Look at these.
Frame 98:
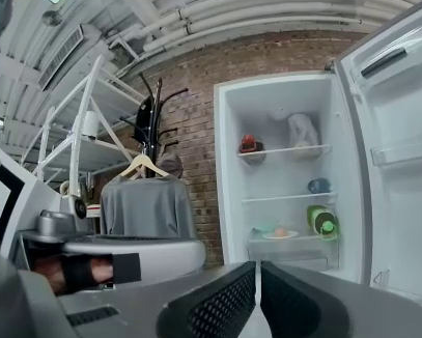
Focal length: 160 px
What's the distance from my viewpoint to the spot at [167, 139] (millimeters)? That's 1424 mm.
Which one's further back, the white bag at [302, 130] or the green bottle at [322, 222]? That would be the white bag.
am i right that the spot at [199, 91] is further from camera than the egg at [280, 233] Yep.
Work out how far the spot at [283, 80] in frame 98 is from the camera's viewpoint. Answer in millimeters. Somewhere near 505 mm.
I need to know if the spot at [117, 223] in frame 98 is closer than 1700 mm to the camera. Yep.
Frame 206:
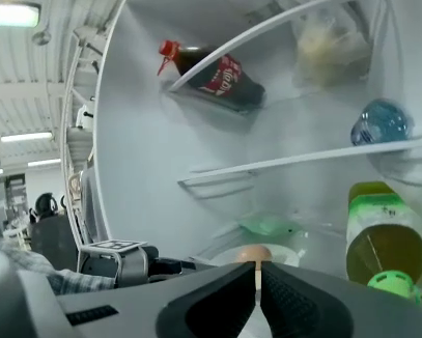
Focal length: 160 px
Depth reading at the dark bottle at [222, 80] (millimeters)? I'd say 344 mm.
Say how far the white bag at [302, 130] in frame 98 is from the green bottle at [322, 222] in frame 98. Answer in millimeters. That's roughly 443 mm.
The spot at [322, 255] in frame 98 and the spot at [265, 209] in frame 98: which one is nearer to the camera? That's the spot at [322, 255] in frame 98.
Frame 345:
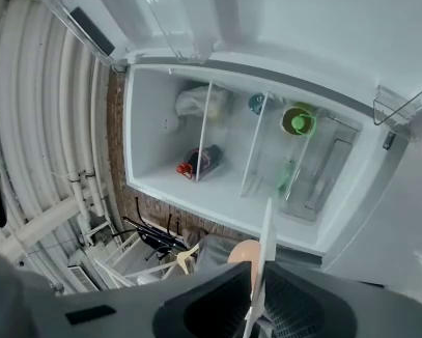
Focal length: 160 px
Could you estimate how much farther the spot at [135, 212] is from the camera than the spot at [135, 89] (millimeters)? Close to 1247 mm.
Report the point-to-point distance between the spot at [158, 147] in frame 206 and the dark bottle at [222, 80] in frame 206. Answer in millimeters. Roughly 202 mm.
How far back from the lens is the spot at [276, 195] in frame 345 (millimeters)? Roughly 661 mm from the viewpoint.
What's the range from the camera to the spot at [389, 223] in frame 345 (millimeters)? Roughly 202 mm.
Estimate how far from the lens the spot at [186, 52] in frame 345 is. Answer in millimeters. Somewhere near 296 mm.
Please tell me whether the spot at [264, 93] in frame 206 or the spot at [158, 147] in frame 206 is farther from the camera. Probably the spot at [264, 93] in frame 206.
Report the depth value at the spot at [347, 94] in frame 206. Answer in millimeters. 287 mm.
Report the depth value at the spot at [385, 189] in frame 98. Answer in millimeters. About 224 mm from the camera.
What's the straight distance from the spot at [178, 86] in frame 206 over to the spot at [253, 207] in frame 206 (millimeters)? About 401 mm, straight-line.
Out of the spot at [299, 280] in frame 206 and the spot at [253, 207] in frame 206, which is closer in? That would be the spot at [299, 280] in frame 206.
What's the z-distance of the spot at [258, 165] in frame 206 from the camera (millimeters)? Close to 185 mm.
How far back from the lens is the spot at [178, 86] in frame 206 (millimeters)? Close to 332 mm.
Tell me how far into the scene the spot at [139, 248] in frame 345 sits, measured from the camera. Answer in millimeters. I'd say 1391 mm.
